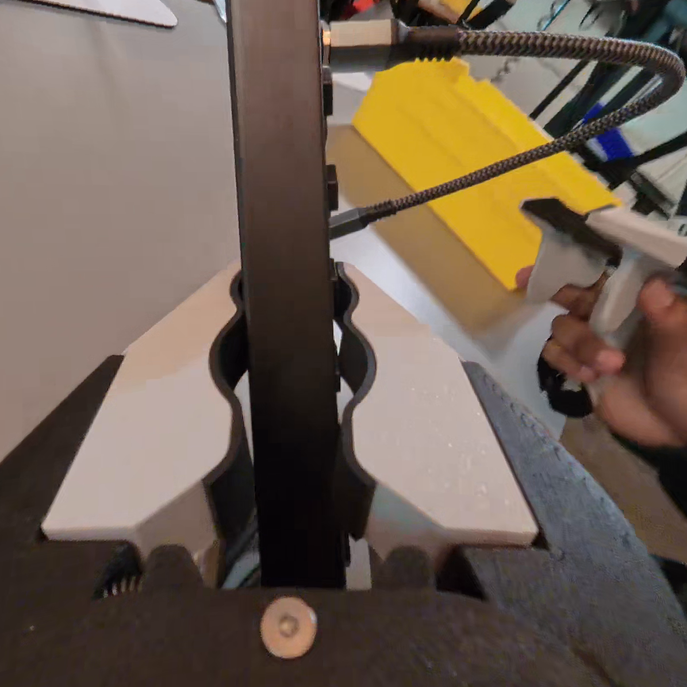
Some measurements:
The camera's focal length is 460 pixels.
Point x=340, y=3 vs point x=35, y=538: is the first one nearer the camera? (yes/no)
No
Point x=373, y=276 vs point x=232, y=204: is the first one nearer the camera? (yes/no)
No
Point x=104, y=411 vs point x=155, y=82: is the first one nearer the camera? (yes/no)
Yes
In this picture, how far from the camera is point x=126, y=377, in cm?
8.6 cm
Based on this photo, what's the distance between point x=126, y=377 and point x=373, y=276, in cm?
28.1 cm
